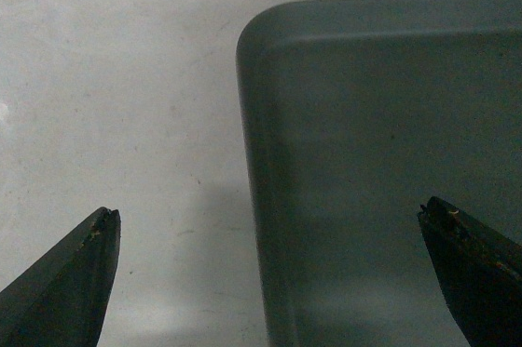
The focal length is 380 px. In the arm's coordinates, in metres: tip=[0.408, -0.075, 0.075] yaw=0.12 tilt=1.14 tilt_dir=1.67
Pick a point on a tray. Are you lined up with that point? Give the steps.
Tray: at (382, 104)
Spot straight below the gripper: (259, 237)
Offset right in the picture ≈ 0.066 m
Offset up in the picture ≈ 0.074 m
Picture right, in the arm's axes = (cos(yaw), sin(yaw)) = (cos(0.12), sin(0.12)) = (0.993, 0.120)
Picture up, in the arm's axes = (-sin(yaw), cos(yaw)) = (-0.120, 0.993)
Move = offset right × picture right + offset up × picture up = 0.066 × (0.993, 0.120) + 0.074 × (-0.120, 0.993) = (0.057, 0.081) m
New position = tip + move = (0.408, -0.075) + (0.057, 0.081) = (0.465, 0.006) m
Length of the move = √(0.057² + 0.081²) = 0.099 m
Lined up (within 0.02 m)? 0.099 ≥ 0.02, so no
